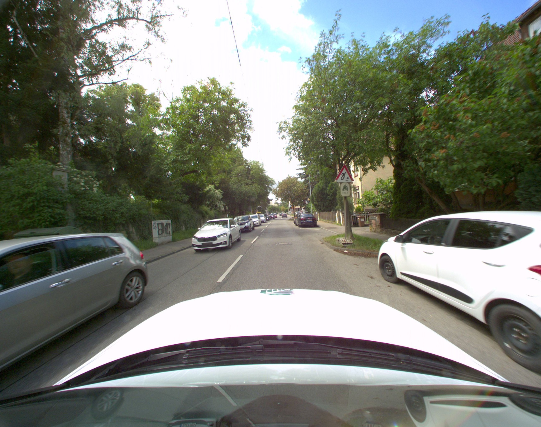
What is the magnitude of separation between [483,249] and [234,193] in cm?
3984

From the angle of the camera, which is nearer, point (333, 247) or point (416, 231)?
point (416, 231)

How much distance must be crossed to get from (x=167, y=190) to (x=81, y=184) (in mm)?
4288

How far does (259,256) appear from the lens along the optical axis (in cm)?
723

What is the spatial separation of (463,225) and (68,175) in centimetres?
1343

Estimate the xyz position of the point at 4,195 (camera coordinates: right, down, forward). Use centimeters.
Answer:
(-963, -59, 722)

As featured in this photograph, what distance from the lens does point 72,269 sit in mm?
2725

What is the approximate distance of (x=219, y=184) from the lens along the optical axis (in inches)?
1506

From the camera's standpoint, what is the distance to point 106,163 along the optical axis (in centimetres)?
1156

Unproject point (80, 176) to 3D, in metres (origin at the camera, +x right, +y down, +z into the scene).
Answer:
(-9.11, -1.64, 9.50)

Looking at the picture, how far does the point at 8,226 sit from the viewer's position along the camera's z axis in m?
7.34

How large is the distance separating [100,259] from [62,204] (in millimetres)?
7358

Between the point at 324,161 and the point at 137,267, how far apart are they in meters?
7.55

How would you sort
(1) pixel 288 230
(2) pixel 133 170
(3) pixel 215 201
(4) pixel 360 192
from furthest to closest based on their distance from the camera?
(3) pixel 215 201 > (4) pixel 360 192 > (1) pixel 288 230 > (2) pixel 133 170

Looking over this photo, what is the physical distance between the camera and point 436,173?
178 inches

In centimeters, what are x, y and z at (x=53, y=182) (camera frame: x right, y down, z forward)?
(-824, -111, 755)

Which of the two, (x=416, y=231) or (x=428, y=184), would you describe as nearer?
(x=416, y=231)

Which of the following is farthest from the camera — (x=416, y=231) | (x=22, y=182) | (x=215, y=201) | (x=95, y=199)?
(x=215, y=201)

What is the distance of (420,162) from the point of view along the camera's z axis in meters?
5.11

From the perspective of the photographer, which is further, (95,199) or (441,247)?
(95,199)

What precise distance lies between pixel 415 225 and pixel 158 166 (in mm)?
12888

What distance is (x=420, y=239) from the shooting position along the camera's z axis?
3.69 meters

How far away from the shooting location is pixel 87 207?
8.90 meters
